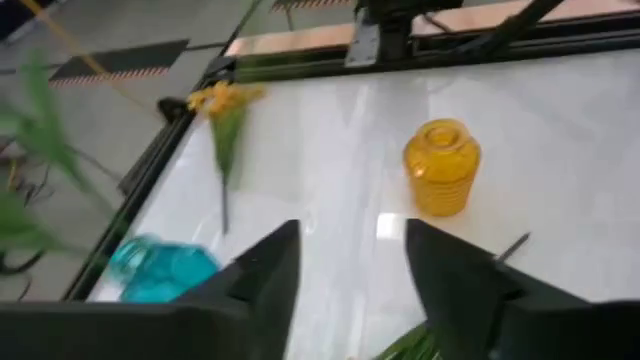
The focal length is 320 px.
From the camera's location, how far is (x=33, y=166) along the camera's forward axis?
2.428 meters

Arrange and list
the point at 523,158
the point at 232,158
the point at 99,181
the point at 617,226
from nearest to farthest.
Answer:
the point at 617,226 → the point at 523,158 → the point at 232,158 → the point at 99,181

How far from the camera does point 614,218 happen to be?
315 mm

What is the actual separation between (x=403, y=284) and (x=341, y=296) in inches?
2.56

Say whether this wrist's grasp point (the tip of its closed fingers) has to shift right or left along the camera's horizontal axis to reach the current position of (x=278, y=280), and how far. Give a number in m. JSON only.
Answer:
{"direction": "left", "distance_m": 0.020}

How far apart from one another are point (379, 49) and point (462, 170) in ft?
1.021

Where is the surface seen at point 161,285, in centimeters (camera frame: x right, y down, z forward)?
(-14.2, 9.0, 28.4)

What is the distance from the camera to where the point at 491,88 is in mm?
462

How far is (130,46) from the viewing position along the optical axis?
3220mm

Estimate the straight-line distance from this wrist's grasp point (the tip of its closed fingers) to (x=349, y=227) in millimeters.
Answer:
278

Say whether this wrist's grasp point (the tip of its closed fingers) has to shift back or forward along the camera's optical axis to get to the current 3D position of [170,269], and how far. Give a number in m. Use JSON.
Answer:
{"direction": "forward", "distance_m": 0.181}

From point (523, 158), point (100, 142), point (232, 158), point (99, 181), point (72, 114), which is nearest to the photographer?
point (523, 158)

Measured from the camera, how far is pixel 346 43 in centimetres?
60.4

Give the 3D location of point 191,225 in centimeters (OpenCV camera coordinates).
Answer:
(-18.1, 5.8, 44.8)

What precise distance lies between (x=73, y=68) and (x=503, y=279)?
4.239 m

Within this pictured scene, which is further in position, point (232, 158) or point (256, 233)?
point (232, 158)

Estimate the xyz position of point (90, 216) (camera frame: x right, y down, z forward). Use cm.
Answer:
(-137.8, 19.7, 190.8)

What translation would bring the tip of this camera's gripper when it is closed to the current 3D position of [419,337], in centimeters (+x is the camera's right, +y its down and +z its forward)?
(7.4, 11.4, 16.9)

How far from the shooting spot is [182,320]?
37 mm

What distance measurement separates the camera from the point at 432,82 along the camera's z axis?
50.2 centimetres

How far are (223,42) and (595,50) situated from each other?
9.243ft

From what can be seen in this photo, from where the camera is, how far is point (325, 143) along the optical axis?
480mm

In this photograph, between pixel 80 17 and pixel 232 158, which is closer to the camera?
pixel 232 158

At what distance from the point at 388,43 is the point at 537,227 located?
0.342m

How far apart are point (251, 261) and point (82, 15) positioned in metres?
5.643

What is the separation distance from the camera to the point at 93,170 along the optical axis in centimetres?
210.4
